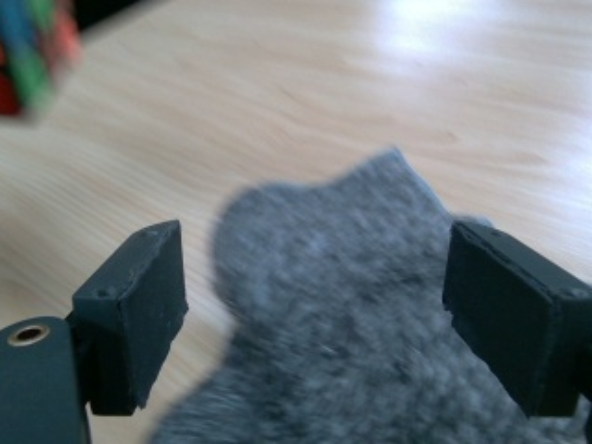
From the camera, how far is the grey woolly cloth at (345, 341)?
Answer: 16.7 cm
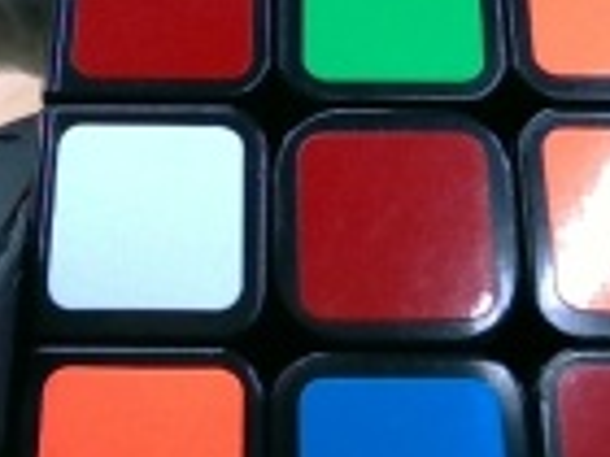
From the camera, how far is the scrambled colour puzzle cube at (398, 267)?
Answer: 8.0 cm
